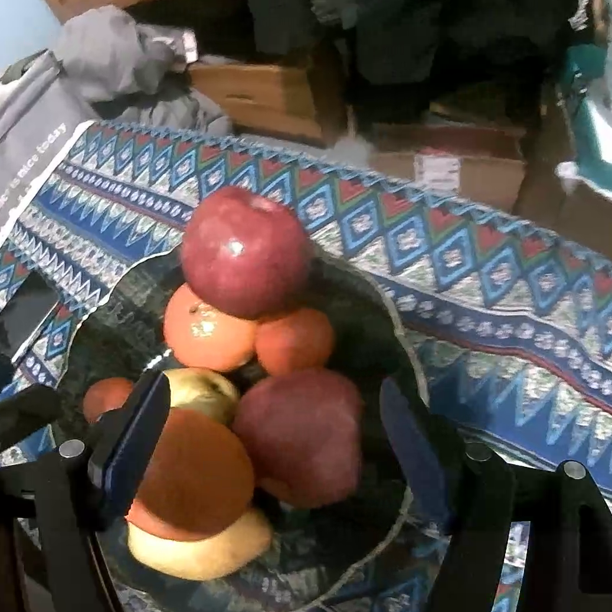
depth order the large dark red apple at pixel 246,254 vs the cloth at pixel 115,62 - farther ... cloth
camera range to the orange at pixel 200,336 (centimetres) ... 21.3
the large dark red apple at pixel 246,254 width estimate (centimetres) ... 6.8
